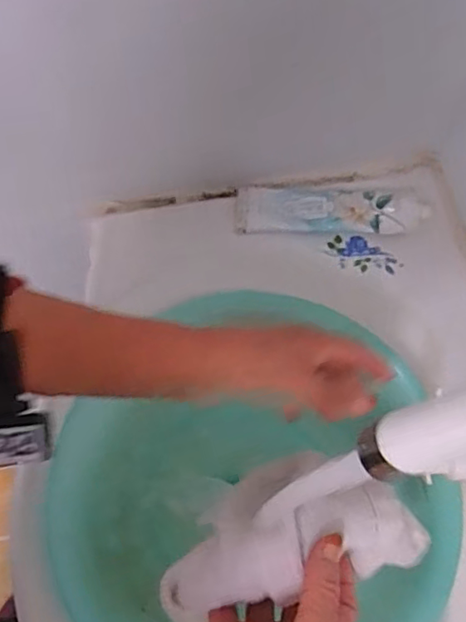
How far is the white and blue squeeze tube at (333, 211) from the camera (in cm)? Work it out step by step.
Endpoints: (236, 211), (431, 211)
True size ~ 18.7 cm
Size in pixels = 431 - 236 = 195 px
Focal length ~ 580 px
Distance from the camera = focal length * true size / size in pixels = 580 * 18.7 / 195 = 55.6 cm
